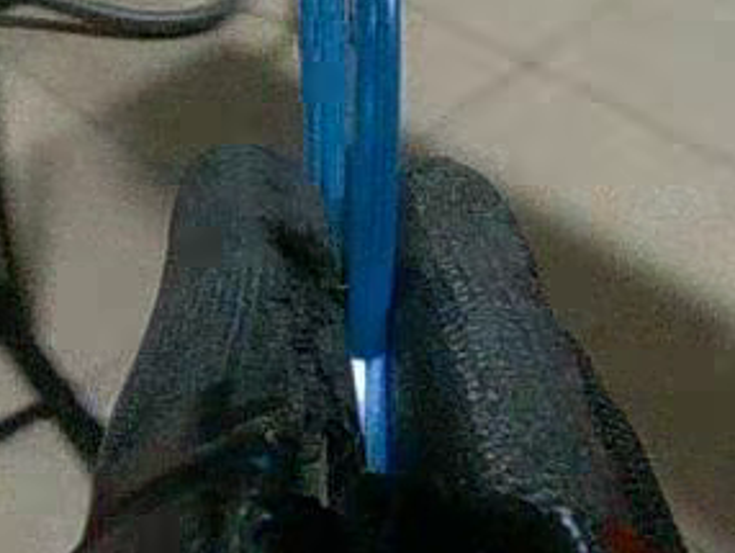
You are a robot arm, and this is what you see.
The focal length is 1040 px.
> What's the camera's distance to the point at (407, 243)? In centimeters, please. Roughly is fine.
That's 7 cm.
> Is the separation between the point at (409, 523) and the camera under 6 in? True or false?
true
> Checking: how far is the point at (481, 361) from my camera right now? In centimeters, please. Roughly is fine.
7 cm or so.
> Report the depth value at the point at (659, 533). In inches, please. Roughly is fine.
I'd say 3 in.
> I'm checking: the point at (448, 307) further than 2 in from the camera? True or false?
true
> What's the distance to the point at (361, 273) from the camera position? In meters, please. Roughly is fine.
About 0.07 m from the camera.
